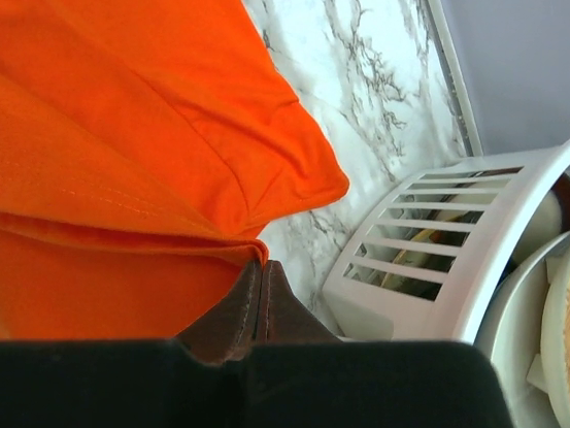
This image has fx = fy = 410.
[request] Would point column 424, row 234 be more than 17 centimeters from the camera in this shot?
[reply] yes
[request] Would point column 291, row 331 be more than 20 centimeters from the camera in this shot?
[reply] no
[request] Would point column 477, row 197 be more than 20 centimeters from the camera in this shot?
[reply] yes
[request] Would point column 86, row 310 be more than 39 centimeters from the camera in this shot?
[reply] no
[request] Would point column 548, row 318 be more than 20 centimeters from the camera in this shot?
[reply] yes
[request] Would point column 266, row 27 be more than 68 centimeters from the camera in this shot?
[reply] no
